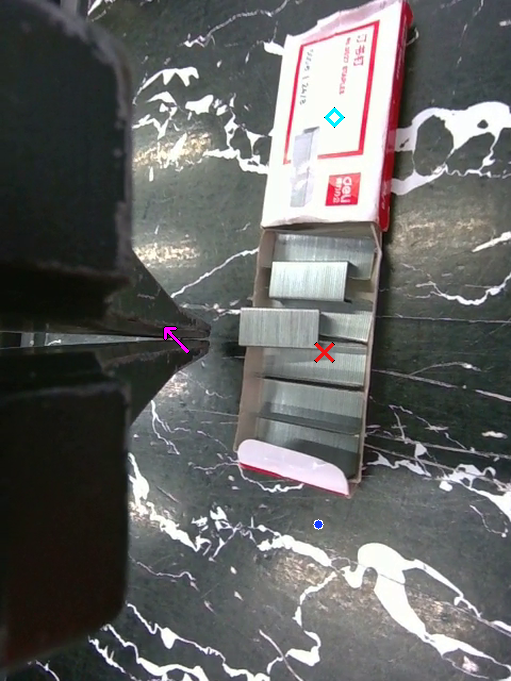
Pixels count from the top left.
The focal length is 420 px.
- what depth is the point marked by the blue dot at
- About 13.2 cm
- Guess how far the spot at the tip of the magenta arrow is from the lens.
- About 10.1 cm
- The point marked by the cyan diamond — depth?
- About 12.8 cm
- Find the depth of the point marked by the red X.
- About 13.6 cm
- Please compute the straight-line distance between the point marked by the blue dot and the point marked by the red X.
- About 5.5 cm
